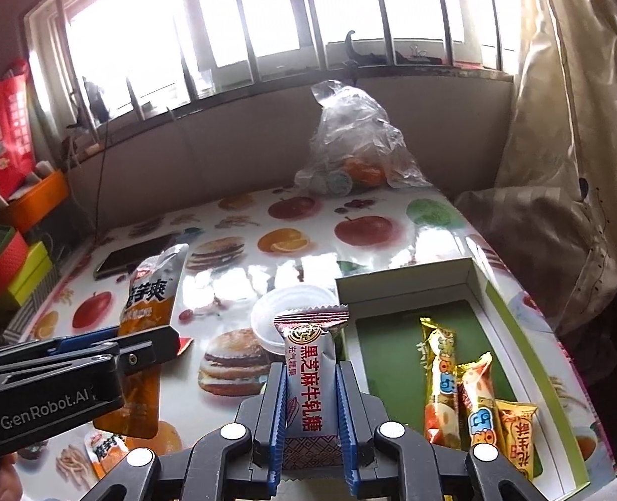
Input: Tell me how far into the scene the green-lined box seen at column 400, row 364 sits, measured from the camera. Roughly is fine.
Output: Roughly 9 in
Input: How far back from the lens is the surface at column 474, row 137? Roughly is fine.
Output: Roughly 23 in
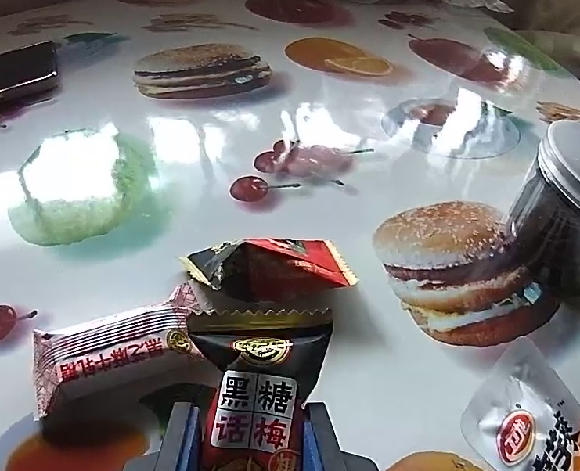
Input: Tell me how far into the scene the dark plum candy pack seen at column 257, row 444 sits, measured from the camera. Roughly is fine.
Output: Roughly 4 in
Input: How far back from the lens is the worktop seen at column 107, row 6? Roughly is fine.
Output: Roughly 15 in
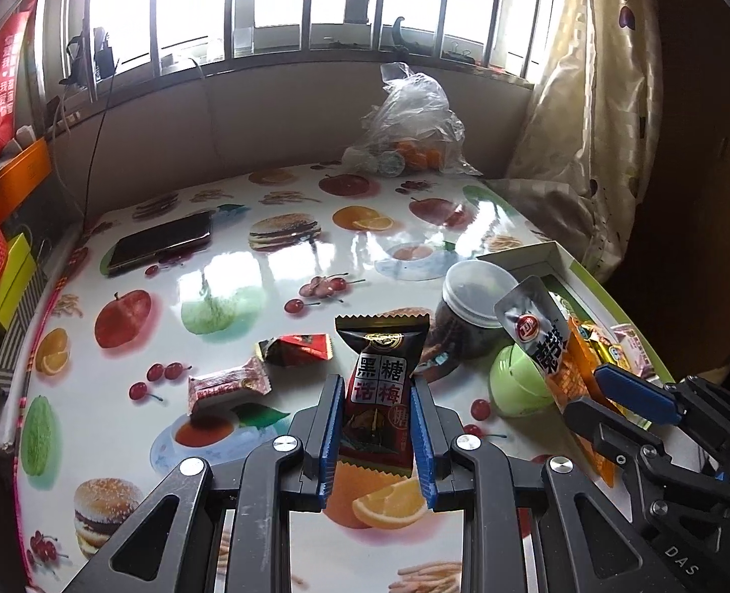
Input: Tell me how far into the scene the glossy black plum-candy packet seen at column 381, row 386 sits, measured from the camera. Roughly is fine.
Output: Roughly 4 in
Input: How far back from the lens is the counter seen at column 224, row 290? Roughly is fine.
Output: Roughly 11 in
